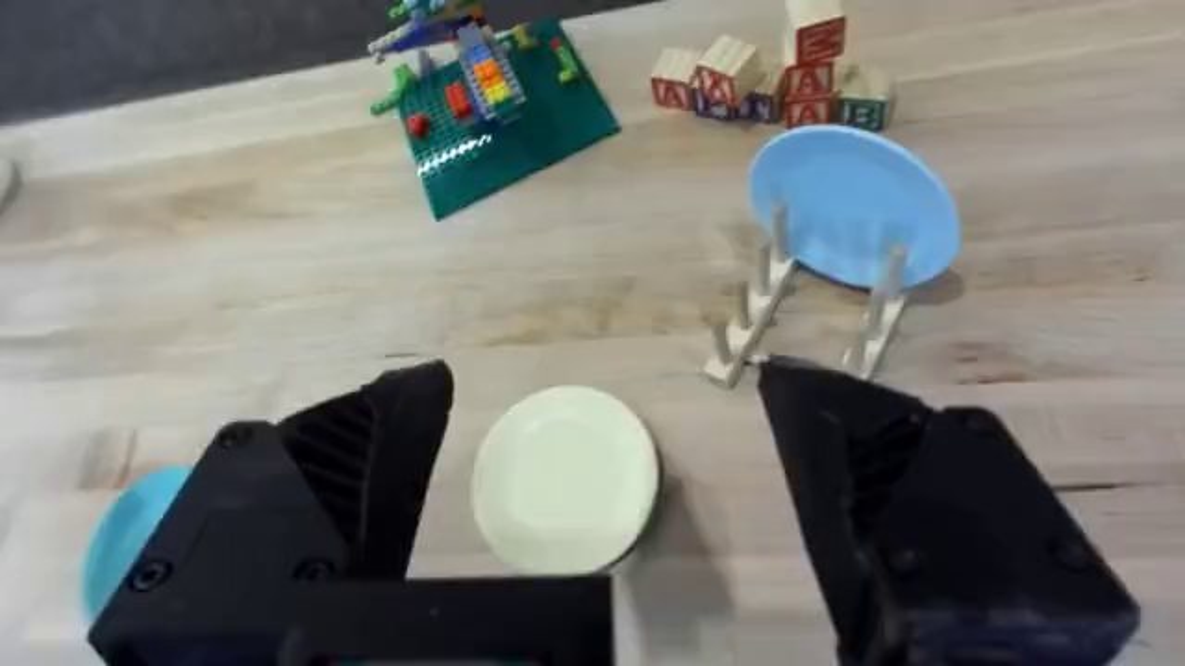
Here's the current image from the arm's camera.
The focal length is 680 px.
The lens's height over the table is 39.0 cm.
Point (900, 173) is 10.5 cm above the table.
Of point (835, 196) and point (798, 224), point (835, 196) is higher.
